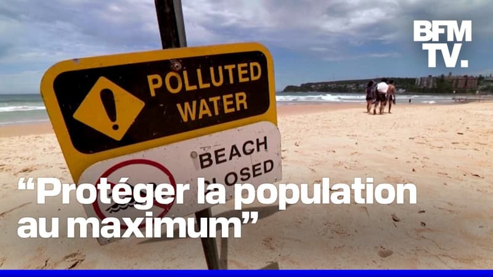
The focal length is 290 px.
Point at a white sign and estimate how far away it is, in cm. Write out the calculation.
Position in the image: (188, 167)
Edges: (84, 206), (278, 147)
Span in the image = sqrt((278 - 84)**2 + (206 - 147)**2) = 203 px
Physical span ~ 54.0 cm
Depth = focal length * physical span / span in the image = 290 * 54.0 / 203 = 77.1 cm
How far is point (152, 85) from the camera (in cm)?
68.9
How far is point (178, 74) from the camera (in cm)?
70.8
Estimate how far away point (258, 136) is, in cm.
82.5
